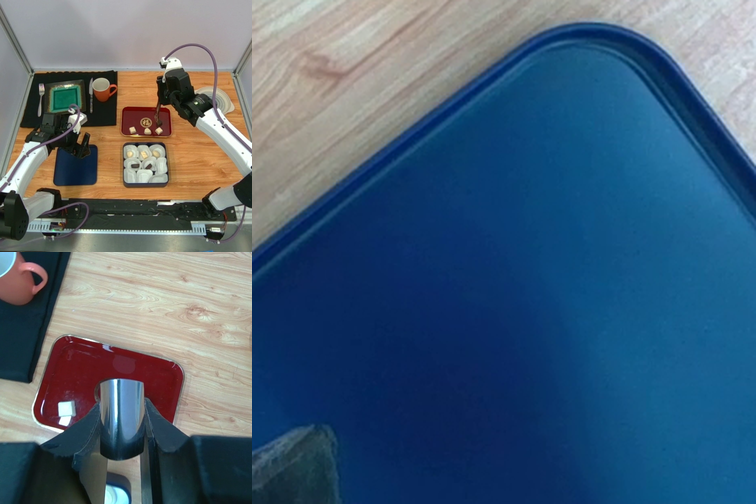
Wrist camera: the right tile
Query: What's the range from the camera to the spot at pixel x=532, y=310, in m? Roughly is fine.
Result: 0.23 m
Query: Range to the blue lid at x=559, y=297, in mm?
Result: 228 mm
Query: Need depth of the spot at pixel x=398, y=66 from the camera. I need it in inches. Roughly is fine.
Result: 9 in
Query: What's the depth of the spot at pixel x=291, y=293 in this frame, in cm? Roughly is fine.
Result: 22 cm
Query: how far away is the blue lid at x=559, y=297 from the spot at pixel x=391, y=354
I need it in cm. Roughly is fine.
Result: 4 cm
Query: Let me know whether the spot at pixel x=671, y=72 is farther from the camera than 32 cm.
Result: no
